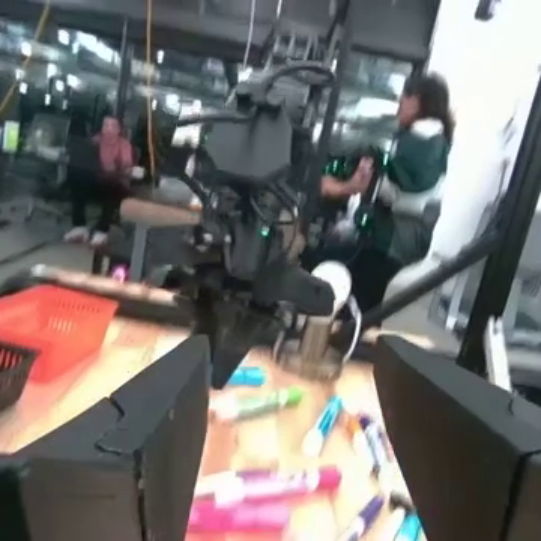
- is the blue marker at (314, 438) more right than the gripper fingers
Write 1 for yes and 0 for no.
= 1
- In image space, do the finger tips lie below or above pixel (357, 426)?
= above
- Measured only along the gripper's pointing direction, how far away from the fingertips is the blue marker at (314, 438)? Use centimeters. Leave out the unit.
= 32.0
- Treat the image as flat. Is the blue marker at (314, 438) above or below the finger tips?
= below
